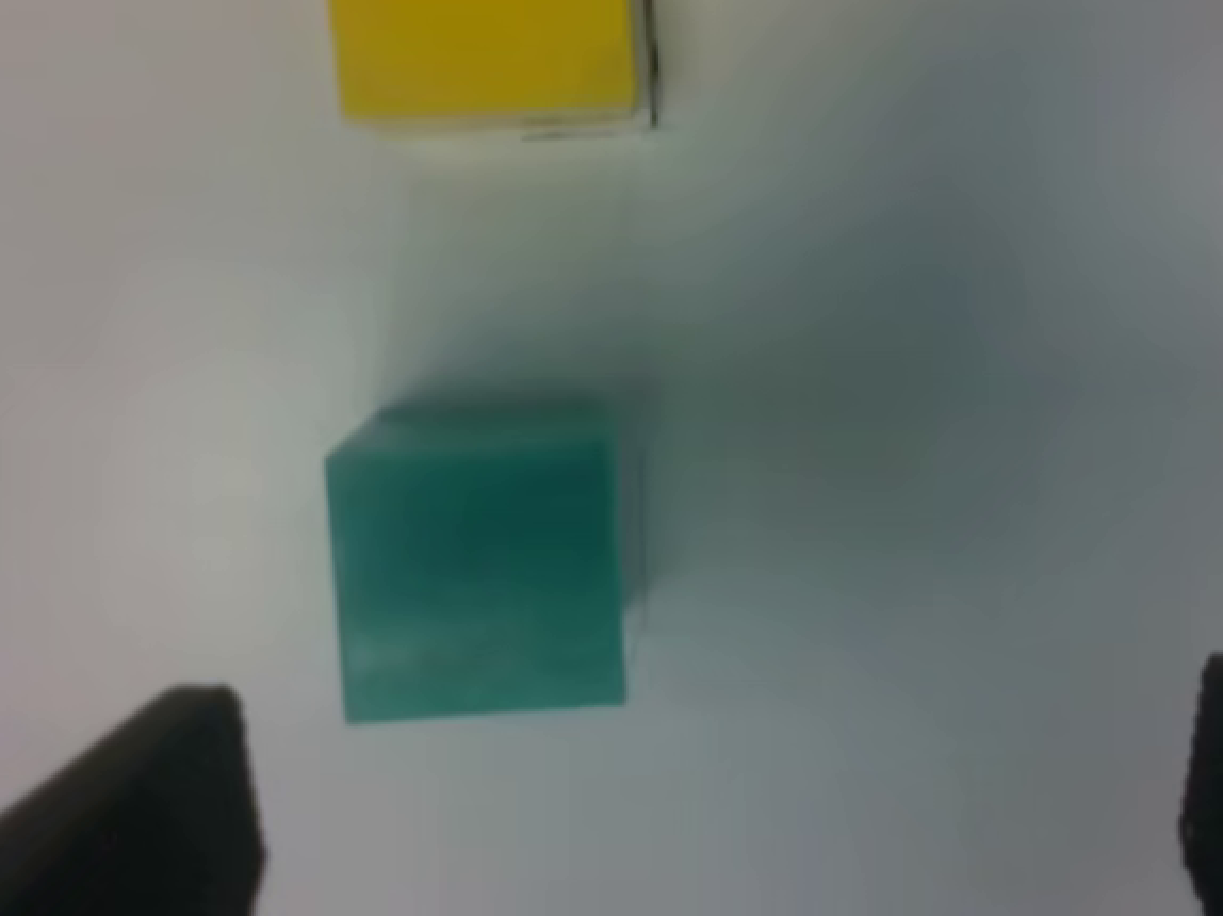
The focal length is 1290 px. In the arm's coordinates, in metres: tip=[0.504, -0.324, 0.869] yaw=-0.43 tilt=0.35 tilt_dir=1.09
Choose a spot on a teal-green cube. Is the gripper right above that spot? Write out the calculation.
Teal-green cube: at (480, 559)
Spot straight below the gripper: (649, 561)
Offset right in the picture ≈ -0.025 m
Offset up in the picture ≈ 0.005 m
Picture right, in the arm's axes = (cos(yaw), sin(yaw)) = (cos(-0.43), sin(-0.43)) = (0.909, -0.417)
Picture up, in the arm's axes = (-sin(yaw), cos(yaw)) = (0.417, 0.909)
Move = offset right * picture right + offset up * picture up = -0.025 * (0.909, -0.417) + 0.005 * (0.417, 0.909) = (-0.021, 0.015) m
Target = tip + move = (0.504, -0.324) + (-0.021, 0.015) = (0.483, -0.309) m
Length of the move = sqrt((-0.021)^2 + 0.015^2) = 0.026 m
Lined up (within 0.02 m)? 0.026 >= 0.02, so no
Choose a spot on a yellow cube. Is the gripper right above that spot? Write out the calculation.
Yellow cube: at (480, 1)
Spot straight below the gripper: (649, 561)
Offset right in the picture ≈ -0.025 m
Offset up in the picture ≈ 0.083 m
Picture right, in the arm's axes = (cos(yaw), sin(yaw)) = (cos(-0.43), sin(-0.43)) = (0.909, -0.417)
Picture up, in the arm's axes = (-sin(yaw), cos(yaw)) = (0.417, 0.909)
Move = offset right * picture right + offset up * picture up = -0.025 * (0.909, -0.417) + 0.083 * (0.417, 0.909) = (0.012, 0.086) m
Target = tip + move = (0.504, -0.324) + (0.012, 0.086) = (0.516, -0.238) m
Length of the move = sqrt(0.012^2 + 0.086^2) = 0.087 m
Lined up (within 0.02 m)? 0.087 >= 0.02, so no
